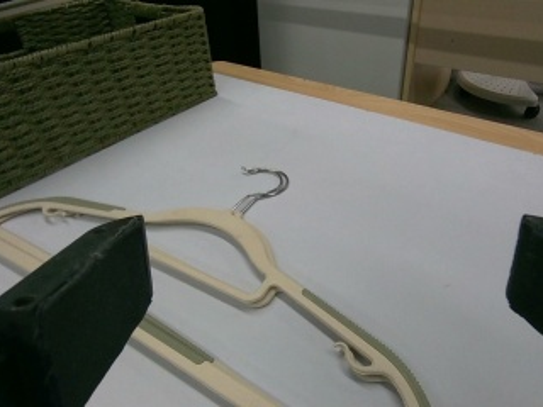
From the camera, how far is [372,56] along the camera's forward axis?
4.888ft

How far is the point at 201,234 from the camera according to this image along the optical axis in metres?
0.324

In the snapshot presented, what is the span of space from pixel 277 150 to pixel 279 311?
0.709ft

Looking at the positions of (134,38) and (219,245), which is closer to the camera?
(219,245)

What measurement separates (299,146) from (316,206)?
110mm

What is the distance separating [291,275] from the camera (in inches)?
10.94

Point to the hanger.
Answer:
(216,246)

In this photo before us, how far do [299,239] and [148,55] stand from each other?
31.5 cm

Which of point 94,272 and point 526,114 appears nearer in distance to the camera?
point 94,272

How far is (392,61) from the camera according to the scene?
4.768 feet

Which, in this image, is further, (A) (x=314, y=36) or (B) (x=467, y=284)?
(A) (x=314, y=36)

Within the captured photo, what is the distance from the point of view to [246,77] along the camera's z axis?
25.82 inches

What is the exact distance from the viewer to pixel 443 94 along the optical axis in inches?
73.24

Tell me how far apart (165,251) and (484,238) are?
0.260 metres

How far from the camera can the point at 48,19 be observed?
23.11 inches

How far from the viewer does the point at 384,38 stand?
142.2 cm

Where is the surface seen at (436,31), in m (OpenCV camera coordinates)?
(0.613, -0.638, 1.320)

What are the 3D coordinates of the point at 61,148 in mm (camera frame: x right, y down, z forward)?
(-232, -62, 424)
